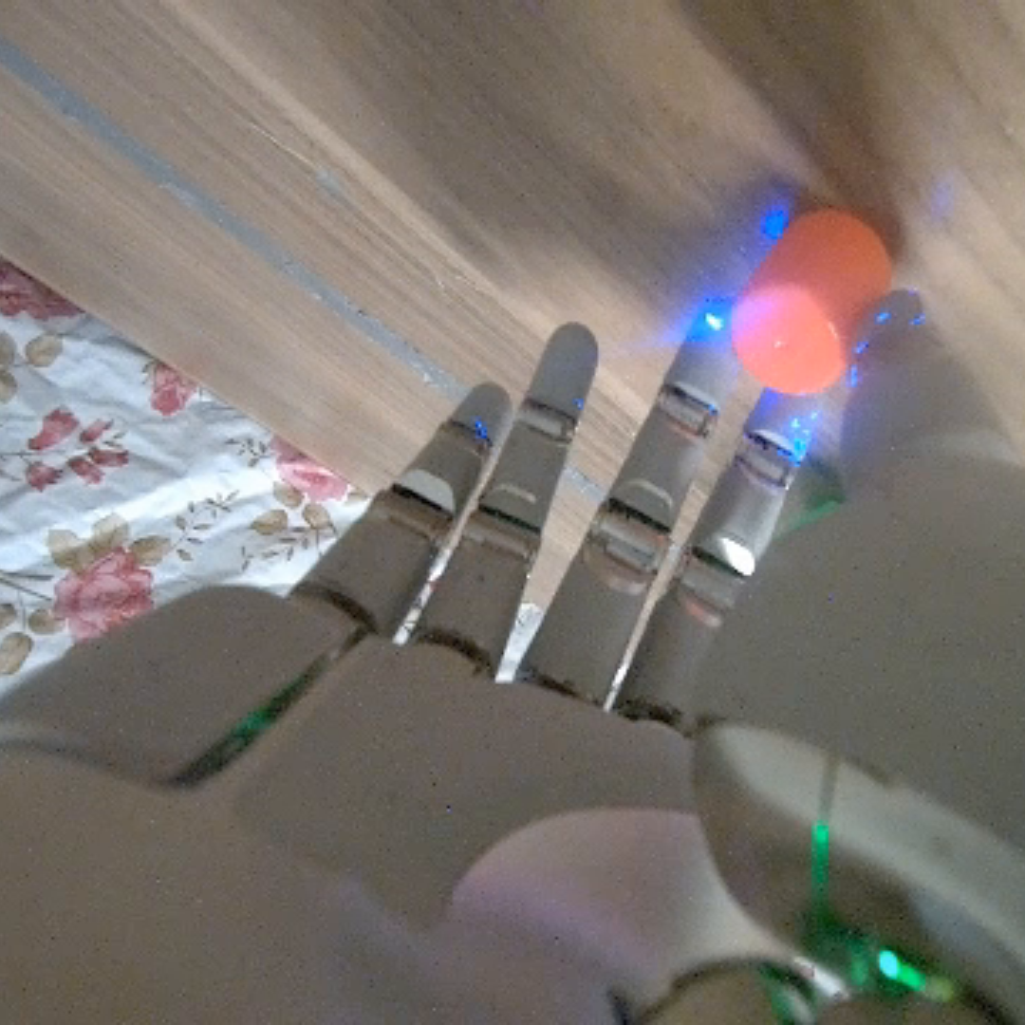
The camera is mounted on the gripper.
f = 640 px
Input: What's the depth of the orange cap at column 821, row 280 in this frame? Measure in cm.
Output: about 11.8 cm
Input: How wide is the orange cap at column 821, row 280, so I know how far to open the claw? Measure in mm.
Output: about 22 mm
